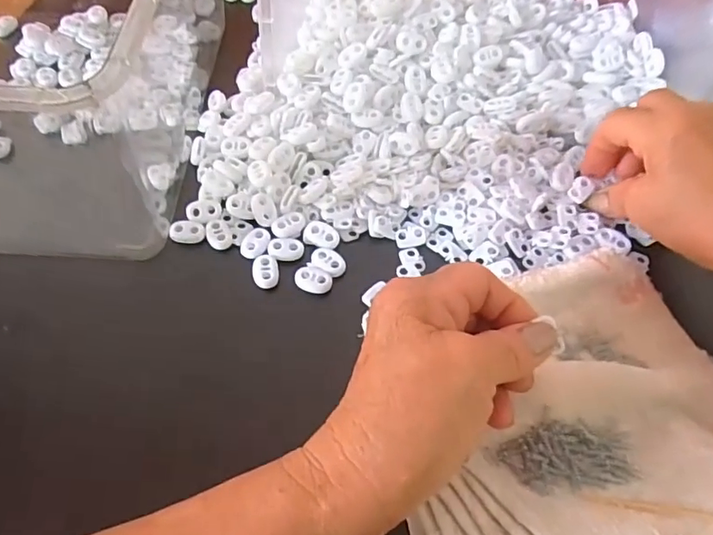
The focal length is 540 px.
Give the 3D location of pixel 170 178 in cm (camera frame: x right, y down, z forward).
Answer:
(-12.6, -6.0, 35.7)

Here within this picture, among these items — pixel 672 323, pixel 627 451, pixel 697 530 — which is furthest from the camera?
pixel 672 323

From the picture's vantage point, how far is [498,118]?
1.259 ft

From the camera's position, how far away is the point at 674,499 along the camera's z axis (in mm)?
248

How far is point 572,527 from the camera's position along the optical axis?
0.237 meters

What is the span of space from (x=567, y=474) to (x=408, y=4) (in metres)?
0.329

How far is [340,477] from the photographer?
19.4 cm

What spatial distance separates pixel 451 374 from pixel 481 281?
6.4 centimetres

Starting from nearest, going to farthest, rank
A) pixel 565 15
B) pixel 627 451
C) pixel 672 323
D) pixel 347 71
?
pixel 627 451 < pixel 672 323 < pixel 347 71 < pixel 565 15

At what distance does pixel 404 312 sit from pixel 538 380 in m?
0.103

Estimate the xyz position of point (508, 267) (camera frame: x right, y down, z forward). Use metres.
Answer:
(0.092, 0.000, 0.333)

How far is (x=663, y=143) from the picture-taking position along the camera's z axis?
282mm

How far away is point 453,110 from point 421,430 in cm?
26.1

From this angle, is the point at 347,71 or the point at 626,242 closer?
the point at 626,242

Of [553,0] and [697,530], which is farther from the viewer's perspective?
[553,0]

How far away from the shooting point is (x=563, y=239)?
345 millimetres

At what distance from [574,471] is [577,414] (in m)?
0.028

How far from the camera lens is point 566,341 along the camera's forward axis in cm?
29.6

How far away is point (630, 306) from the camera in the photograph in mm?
305

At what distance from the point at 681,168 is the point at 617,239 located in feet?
0.243

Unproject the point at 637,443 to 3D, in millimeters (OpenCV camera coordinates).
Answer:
(134, 84, 263)

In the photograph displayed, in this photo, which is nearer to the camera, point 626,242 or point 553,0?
point 626,242

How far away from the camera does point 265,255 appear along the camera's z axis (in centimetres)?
33.0
